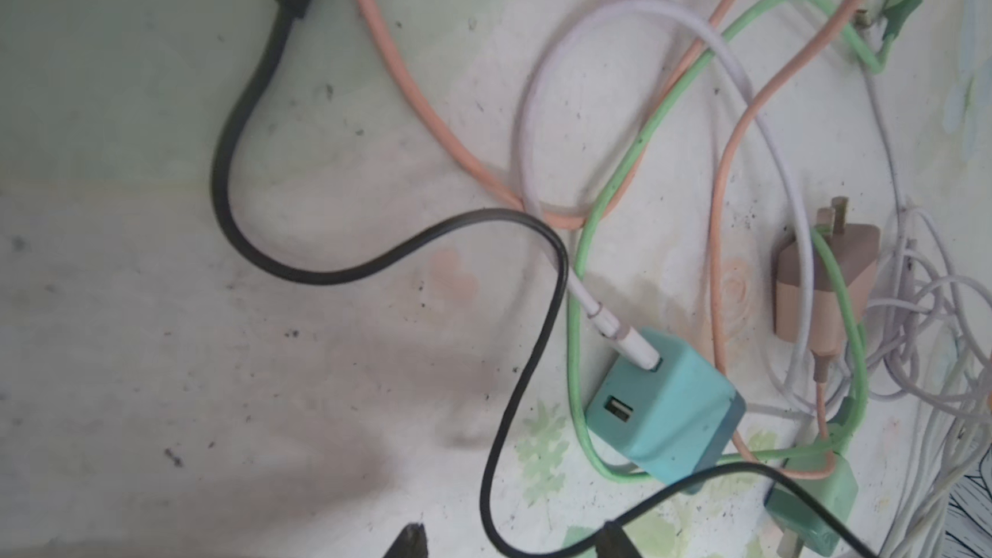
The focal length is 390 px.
<question>If the gripper moved right, as seen from its wrist camera, would that carry it toward the teal charger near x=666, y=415?
A) no
B) yes</question>
<answer>B</answer>
<question>If the brown adapter were nudged slightly leftward in the image, would it get farther sideways from the teal charger?
A) yes
B) no</question>
<answer>B</answer>
<question>After rotating the image 180 degrees, would the brown adapter be shown higher than the teal charger?
A) yes
B) no</question>
<answer>B</answer>
<question>In the camera view, is neither 'the gripper is left of the brown adapter' nor 'the brown adapter is right of the gripper' false?
A) yes
B) no</question>
<answer>A</answer>
